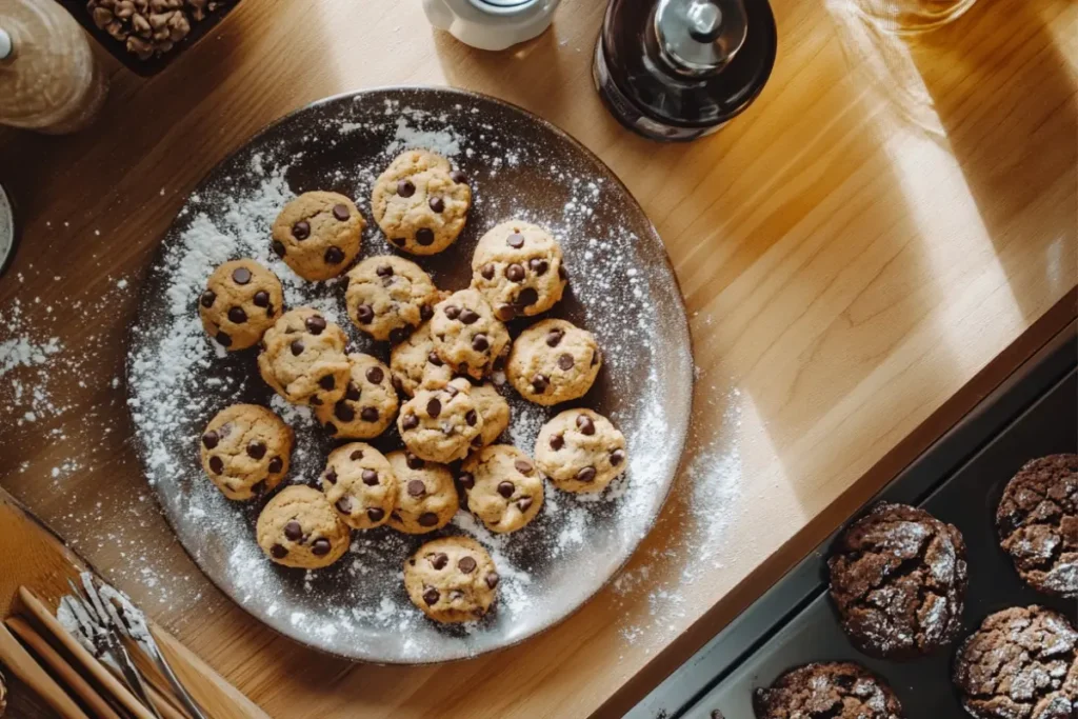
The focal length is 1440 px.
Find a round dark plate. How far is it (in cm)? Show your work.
Position in the image: (593, 300)
Edge pixels: (278, 627), (541, 123)
Apparent size = √((541 − 278)² + (627 − 123)²) = 568 px
Physical size ≈ 29.5 cm
Distance = focal length × physical size / apparent size = 1440 × 29.5 / 568 = 74.8 cm
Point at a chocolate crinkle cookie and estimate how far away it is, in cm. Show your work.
Position in the image: (899, 581)
Edge pixels: (897, 504), (901, 658)
Apparent size = √((901 − 897)² + (658 − 504)²) = 154 px
Physical size ≈ 8.1 cm
Distance = focal length × physical size / apparent size = 1440 × 8.1 / 154 = 75.7 cm
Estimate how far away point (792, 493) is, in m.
0.782
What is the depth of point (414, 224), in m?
0.733
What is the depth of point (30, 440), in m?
0.751
